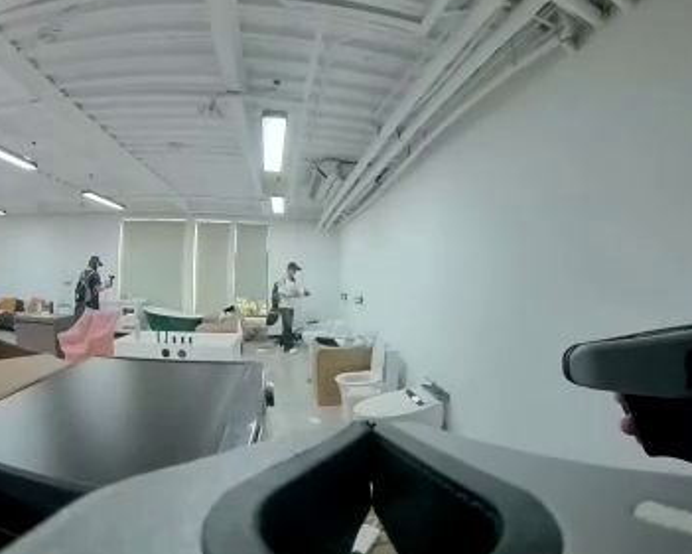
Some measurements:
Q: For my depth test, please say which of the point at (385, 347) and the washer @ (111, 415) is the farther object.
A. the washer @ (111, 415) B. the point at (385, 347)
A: B
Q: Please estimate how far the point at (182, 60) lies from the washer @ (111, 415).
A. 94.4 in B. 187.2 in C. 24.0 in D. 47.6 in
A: A
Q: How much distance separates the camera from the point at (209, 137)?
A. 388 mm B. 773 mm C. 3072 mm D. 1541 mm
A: C
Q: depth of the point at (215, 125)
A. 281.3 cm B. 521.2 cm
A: A
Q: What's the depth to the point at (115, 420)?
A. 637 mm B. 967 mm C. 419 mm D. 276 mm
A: C
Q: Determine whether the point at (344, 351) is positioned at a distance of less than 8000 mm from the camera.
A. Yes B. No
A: A
